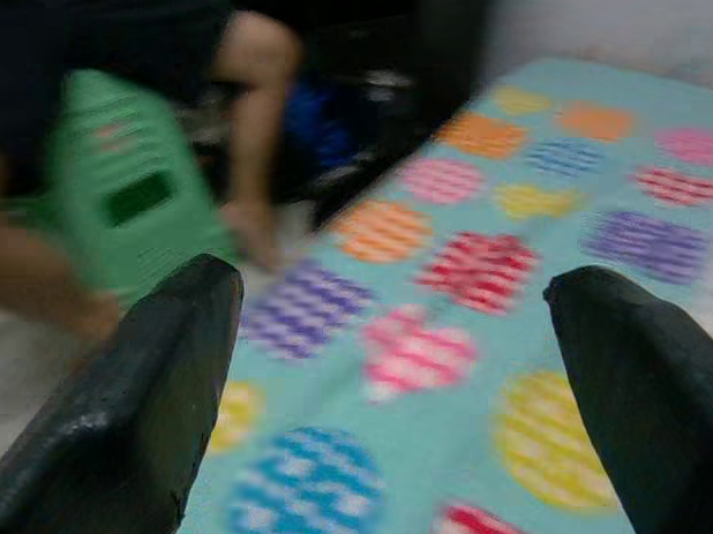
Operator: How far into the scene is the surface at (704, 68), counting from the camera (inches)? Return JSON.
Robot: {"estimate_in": 39.9}
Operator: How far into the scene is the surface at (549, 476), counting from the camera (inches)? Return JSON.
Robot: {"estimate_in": 16.3}
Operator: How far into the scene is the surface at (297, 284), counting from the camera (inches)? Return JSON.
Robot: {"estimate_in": 23.7}
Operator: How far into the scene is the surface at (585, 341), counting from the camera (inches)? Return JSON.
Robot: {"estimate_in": 3.5}
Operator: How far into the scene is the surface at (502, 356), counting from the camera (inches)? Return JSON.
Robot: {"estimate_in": 20.1}
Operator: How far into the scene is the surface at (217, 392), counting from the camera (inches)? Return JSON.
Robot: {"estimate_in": 3.4}
